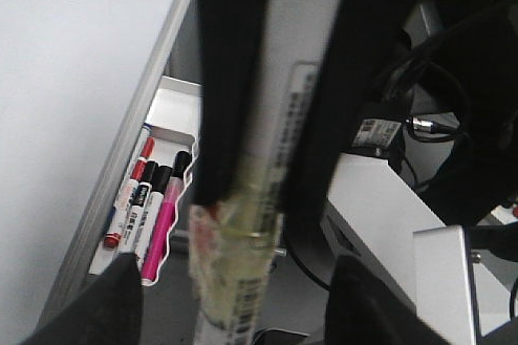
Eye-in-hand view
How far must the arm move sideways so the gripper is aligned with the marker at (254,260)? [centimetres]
Approximately 0.4 centimeters right.
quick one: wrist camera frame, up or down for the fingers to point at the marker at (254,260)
I'd say up.
